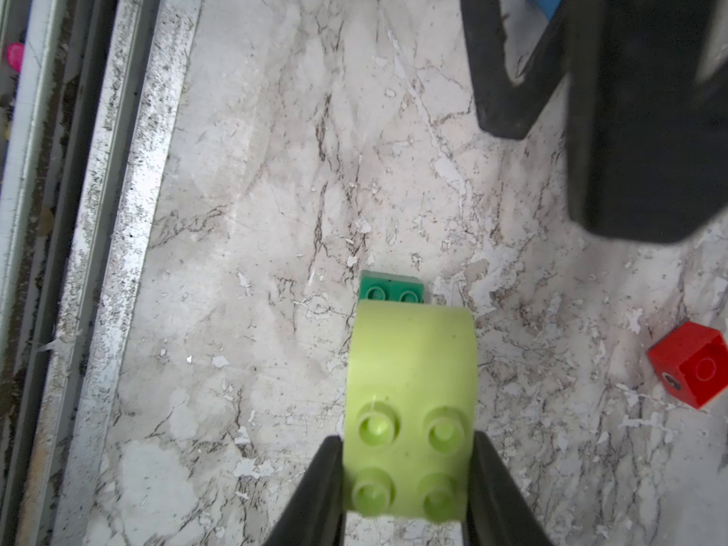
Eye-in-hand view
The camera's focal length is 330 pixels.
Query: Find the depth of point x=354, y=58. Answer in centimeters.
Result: 16.4 cm
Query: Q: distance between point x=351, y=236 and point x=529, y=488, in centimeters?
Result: 18.4 cm
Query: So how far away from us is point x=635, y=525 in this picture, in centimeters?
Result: 20.5 cm
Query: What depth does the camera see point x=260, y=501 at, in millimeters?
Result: 196 mm
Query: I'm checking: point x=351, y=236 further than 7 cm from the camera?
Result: Yes
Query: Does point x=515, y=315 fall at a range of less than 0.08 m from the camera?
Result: No
